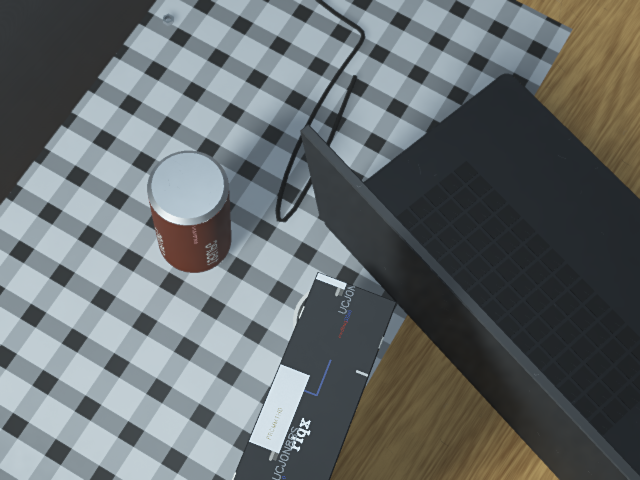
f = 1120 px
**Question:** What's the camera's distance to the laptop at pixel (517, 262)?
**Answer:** 101.1 centimeters

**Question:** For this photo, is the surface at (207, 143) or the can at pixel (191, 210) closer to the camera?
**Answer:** The can at pixel (191, 210)

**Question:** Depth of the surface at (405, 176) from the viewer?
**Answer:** 103.8 centimeters

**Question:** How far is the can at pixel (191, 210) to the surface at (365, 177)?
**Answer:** 21.4 centimeters

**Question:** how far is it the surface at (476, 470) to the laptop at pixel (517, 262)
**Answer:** 19.1 centimeters

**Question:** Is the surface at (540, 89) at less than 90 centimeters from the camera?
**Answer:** Nope

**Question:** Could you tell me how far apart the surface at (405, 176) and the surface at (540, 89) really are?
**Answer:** 17.2 centimeters

